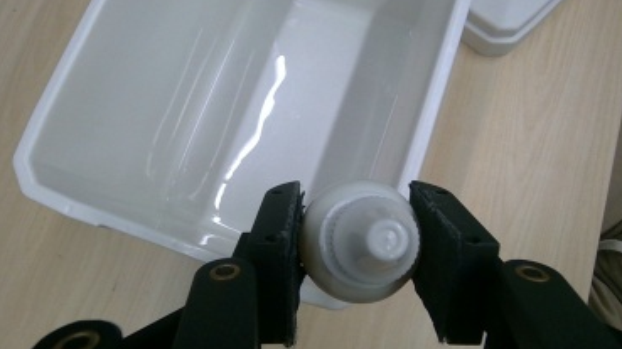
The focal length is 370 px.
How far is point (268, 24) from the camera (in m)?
0.32
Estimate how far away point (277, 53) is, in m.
0.31
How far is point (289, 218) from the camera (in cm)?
8.5
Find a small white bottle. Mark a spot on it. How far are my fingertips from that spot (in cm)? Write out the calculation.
Where the fingertips would meet: pixel (354, 211), depth ≈ 11.4 cm
Small white bottle: pixel (359, 241), depth ≈ 7.7 cm
Ahead = object depth - fingertip depth = 7.7 - 11.4 = -3.7 cm
Right of the fingertips ≈ -0.2 cm
Down from the fingertips ≈ 0.4 cm
Straight-line distance = √(ahead² + right² + down²) = √((-3.7)² + (-0.2)² + 0.4²) = 3.7 cm
